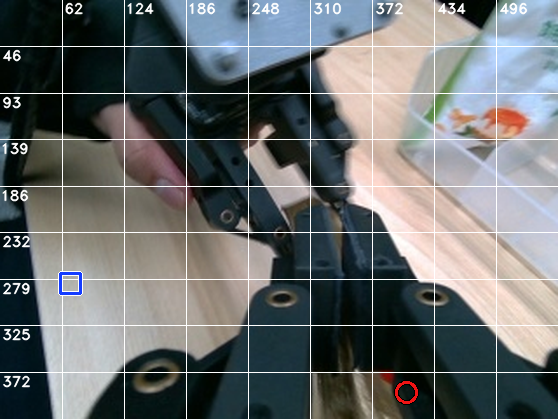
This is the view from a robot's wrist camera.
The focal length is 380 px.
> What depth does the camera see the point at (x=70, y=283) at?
approx. 23.6 centimeters
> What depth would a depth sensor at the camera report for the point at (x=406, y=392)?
approx. 6.5 centimeters
